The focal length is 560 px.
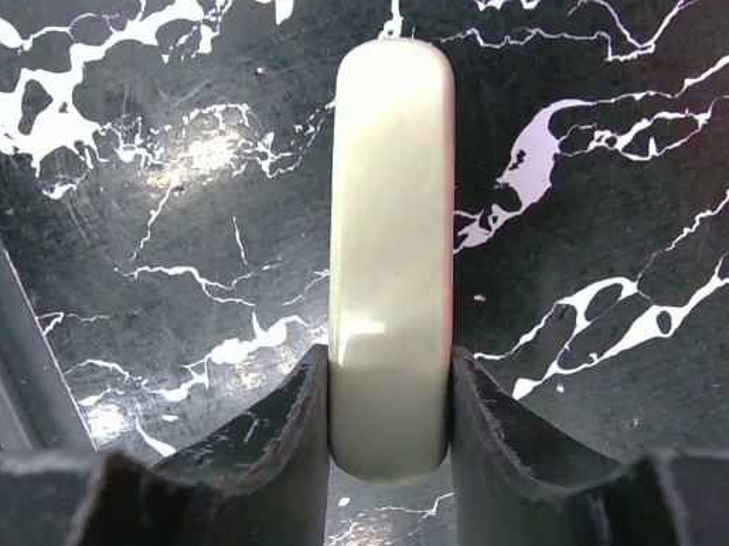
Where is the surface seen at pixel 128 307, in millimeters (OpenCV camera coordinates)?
(-80, 12, 192)

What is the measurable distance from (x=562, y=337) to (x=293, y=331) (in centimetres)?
8.6

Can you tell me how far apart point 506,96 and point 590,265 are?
57 mm

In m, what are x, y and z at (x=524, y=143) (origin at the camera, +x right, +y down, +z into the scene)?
(0.047, -0.038, 0.163)

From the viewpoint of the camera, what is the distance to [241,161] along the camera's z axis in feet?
0.58

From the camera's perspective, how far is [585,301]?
167 millimetres

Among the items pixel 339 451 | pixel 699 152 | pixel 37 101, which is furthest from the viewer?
pixel 37 101

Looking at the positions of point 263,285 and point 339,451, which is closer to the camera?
point 339,451

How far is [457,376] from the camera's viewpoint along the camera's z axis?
0.12 metres

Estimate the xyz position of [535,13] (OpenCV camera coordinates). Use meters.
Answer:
(0.049, -0.074, 0.156)

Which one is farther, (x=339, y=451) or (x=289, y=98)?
(x=289, y=98)

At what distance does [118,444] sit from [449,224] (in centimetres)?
15.1

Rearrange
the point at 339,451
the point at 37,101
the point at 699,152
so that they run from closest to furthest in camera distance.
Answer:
the point at 339,451 < the point at 699,152 < the point at 37,101

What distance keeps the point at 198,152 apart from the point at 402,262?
9.0 centimetres

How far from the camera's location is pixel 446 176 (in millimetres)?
124

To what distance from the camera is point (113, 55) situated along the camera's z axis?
0.18 metres

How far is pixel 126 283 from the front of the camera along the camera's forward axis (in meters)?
0.19

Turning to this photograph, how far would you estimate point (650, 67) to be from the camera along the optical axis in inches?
6.04

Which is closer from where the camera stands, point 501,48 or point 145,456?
point 501,48

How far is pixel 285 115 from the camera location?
0.568 feet

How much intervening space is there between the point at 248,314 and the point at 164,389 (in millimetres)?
42

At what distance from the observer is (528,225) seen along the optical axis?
0.17 metres

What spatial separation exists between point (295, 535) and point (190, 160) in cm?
12.9
